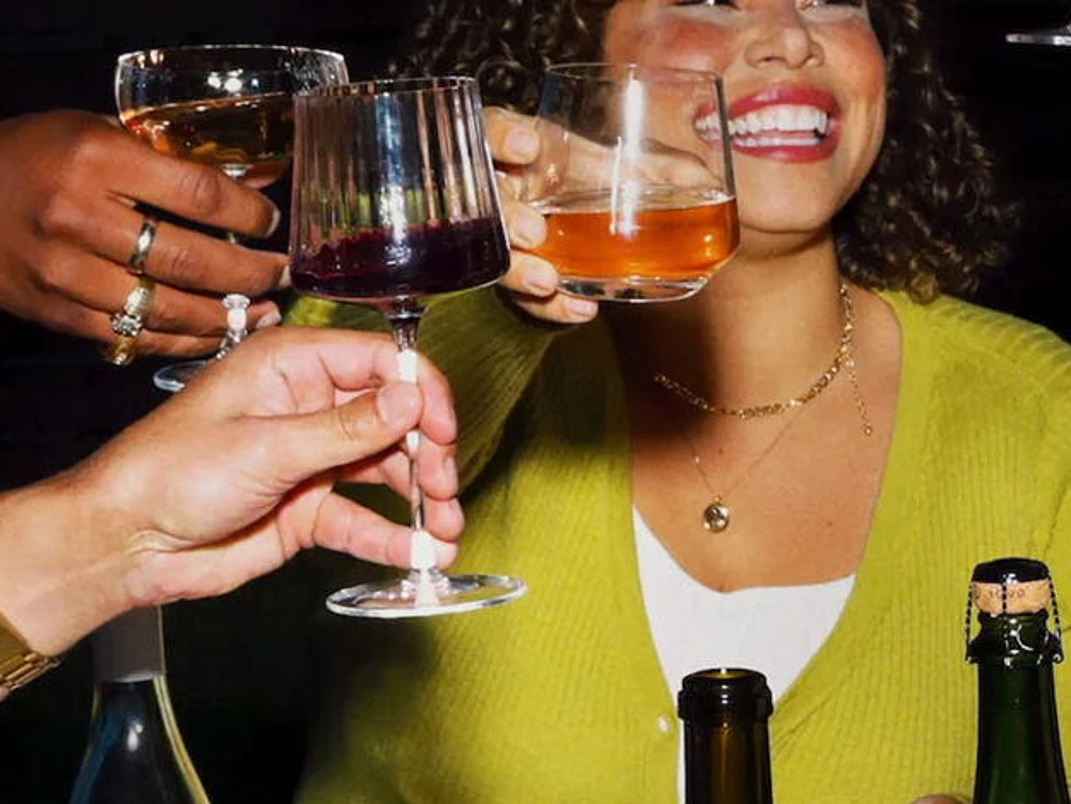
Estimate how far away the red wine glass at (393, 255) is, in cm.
175.9
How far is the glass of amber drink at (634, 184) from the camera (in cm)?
184.4
